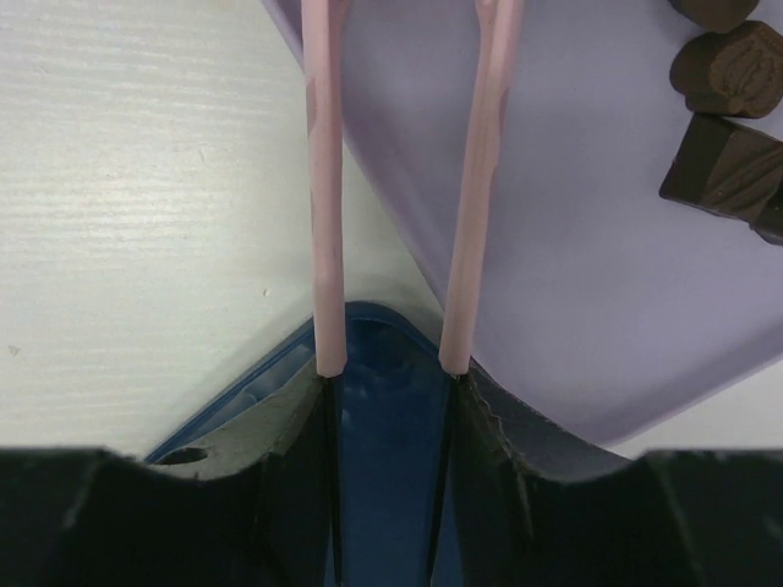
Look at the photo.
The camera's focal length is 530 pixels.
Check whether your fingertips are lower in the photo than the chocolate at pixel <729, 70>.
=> Yes.
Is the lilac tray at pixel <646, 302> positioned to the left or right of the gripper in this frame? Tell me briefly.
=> I'm going with right.
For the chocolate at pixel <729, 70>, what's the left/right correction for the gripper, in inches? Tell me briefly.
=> About 3 inches to the right.
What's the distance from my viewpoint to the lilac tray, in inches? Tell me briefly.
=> That's 7 inches.
